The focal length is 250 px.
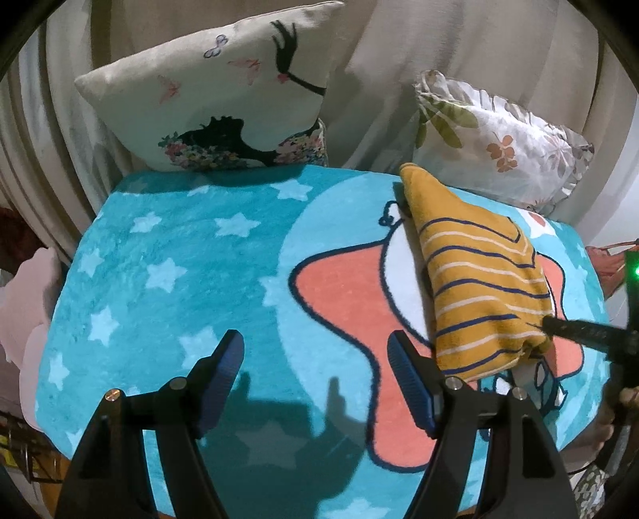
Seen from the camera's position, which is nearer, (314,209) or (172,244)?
(172,244)

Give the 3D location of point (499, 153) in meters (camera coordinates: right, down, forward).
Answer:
(0.315, -0.198, 0.301)

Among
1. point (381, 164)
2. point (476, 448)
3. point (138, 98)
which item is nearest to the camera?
point (476, 448)

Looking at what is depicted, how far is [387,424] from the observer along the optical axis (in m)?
0.19

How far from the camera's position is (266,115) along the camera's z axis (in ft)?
0.85

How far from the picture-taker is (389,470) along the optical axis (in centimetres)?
15.9

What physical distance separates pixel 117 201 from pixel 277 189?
0.975ft

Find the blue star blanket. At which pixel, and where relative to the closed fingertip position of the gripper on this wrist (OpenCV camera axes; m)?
(168, 280), offset (-0.174, -0.020, 0.122)

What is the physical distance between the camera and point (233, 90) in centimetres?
21.2

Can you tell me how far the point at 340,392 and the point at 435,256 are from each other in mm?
167

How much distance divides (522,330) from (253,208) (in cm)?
36.1

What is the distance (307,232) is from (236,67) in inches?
8.65

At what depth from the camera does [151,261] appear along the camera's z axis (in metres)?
0.26

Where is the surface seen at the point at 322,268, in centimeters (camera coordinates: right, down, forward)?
(0.7, 0.1, 27.9)

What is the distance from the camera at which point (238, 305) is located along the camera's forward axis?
245mm

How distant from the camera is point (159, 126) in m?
0.24

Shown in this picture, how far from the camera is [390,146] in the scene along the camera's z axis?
40.5cm

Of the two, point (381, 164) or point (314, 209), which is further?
point (381, 164)
